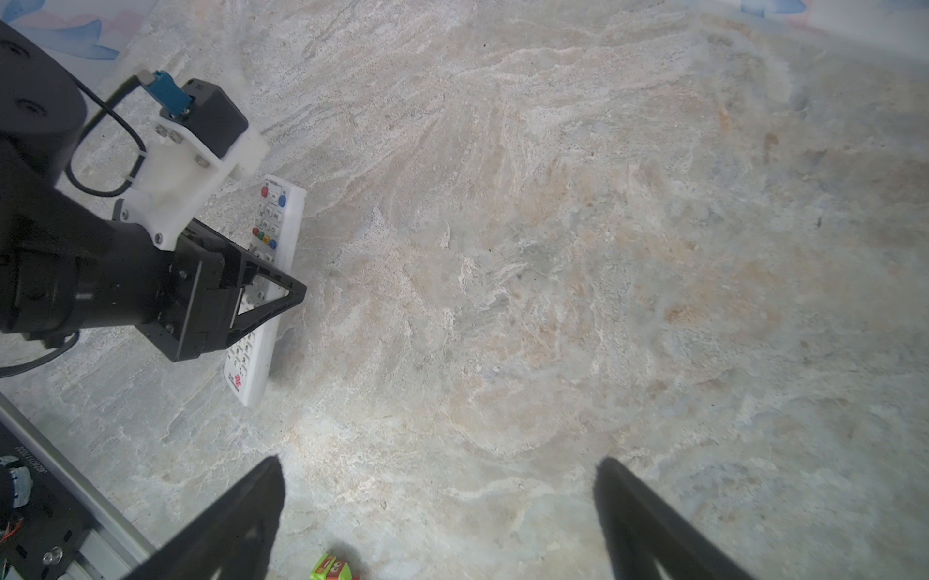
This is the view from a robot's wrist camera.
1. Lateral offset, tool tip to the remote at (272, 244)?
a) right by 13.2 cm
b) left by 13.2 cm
b
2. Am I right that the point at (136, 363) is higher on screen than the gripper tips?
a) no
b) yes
b
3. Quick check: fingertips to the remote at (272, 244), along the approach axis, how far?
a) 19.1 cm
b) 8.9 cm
a
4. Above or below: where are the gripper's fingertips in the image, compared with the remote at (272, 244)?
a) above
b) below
b
